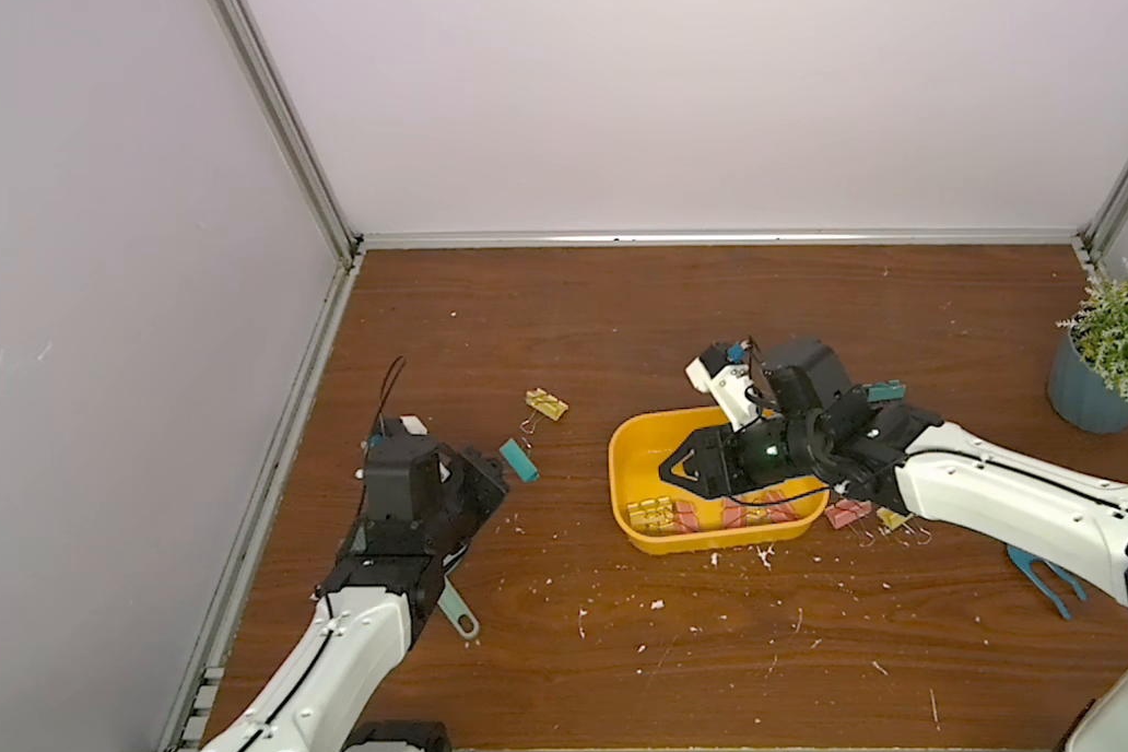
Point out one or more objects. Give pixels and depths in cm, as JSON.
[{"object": "yellow binder clip", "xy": [541, 404], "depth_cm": 102.6}]
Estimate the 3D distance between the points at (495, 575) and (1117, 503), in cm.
65.3
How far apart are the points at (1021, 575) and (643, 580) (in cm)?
42.2
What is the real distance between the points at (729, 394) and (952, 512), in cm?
26.1
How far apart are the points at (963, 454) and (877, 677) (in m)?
0.375
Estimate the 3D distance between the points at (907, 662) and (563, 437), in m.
0.477
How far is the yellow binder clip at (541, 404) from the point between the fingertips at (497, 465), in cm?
14.5
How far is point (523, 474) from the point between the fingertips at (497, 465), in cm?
3.2
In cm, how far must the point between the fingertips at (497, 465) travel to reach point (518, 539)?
10.4
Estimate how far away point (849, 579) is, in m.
0.889
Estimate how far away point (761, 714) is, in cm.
80.1
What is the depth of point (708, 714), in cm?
80.5
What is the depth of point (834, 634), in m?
0.856
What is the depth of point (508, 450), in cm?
91.7
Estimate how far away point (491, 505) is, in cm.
79.1
